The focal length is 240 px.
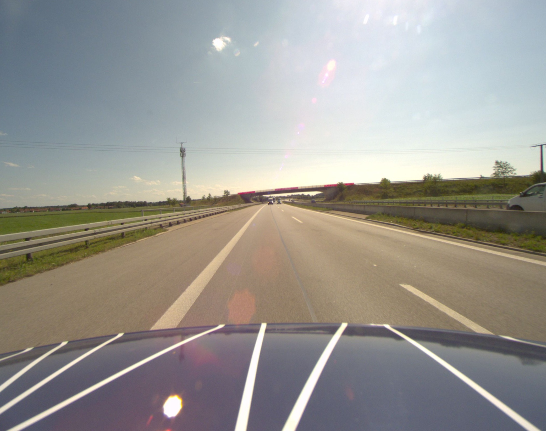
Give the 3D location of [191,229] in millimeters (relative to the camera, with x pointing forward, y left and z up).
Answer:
(14351, 4958, -848)

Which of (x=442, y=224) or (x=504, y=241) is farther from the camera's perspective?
(x=442, y=224)

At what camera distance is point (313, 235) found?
434 inches

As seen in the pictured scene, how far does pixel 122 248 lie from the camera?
8637 mm

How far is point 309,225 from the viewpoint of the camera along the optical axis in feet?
50.2

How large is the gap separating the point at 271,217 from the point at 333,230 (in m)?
11.1

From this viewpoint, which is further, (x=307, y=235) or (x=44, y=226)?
(x=44, y=226)

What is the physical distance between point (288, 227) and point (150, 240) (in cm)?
730

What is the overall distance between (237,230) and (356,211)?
523 inches

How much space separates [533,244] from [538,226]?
3.58 ft

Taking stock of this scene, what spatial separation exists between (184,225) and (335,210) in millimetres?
17550

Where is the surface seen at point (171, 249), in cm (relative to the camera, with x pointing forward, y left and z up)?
(856, 369, -121)

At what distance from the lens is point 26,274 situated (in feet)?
17.7

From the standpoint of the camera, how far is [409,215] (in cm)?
1432

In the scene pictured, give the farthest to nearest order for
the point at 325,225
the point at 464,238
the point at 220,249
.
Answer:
the point at 325,225, the point at 464,238, the point at 220,249

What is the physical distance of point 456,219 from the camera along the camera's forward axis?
35.6ft

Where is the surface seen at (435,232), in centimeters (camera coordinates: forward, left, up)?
(1045, -688, -68)

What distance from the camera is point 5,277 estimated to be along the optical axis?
5458mm

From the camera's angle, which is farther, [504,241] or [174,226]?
[174,226]

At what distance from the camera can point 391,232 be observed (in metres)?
11.4

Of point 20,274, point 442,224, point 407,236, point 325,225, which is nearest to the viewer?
point 20,274

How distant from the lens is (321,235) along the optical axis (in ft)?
35.4

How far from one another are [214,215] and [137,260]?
65.9 ft
